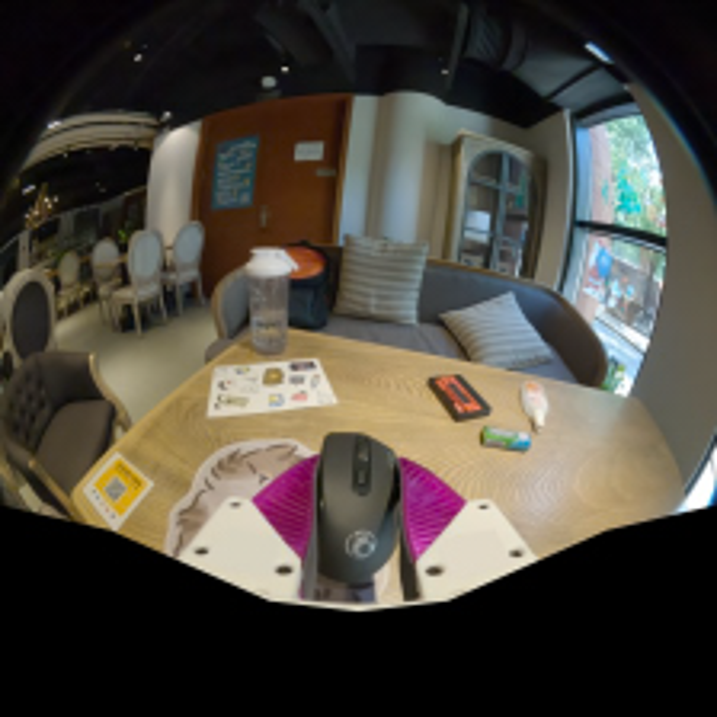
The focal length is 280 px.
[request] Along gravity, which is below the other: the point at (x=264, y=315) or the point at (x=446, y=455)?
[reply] The point at (x=446, y=455)
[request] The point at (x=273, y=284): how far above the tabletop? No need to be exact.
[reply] 162 mm
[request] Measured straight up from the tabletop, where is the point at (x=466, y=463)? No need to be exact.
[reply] 0 mm
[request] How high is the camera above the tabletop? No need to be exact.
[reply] 300 mm
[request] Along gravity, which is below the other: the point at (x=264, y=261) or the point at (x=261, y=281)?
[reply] The point at (x=261, y=281)
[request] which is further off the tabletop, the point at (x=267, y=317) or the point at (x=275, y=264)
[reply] The point at (x=275, y=264)
